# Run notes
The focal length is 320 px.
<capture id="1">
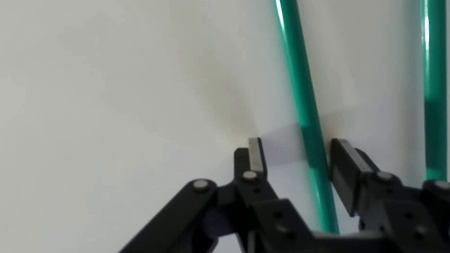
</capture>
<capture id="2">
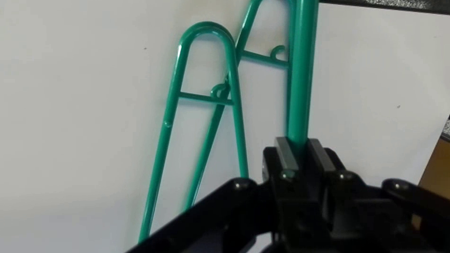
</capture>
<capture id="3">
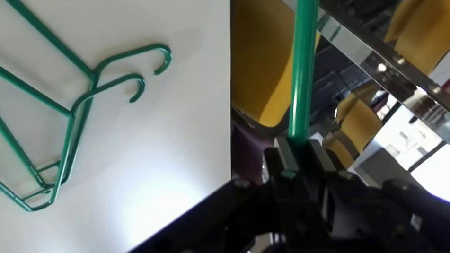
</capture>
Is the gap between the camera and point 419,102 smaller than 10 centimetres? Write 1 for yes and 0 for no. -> 0
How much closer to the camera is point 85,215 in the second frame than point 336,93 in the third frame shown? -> 341.0 centimetres
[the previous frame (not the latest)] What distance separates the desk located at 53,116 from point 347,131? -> 29.4 centimetres
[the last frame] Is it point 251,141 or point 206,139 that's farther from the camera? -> Point 251,141
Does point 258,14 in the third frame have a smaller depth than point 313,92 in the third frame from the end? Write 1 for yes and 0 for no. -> 0
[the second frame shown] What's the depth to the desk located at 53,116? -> 26.0 centimetres
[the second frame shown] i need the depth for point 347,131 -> 36.4 centimetres
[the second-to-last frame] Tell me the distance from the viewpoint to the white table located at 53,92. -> 25.1 centimetres
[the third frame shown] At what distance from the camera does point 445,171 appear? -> 411.6 centimetres
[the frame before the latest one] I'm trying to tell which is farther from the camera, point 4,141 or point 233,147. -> Point 233,147
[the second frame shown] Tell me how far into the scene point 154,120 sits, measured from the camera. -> 28.6 centimetres
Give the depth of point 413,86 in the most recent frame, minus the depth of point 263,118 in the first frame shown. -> 12.6 centimetres
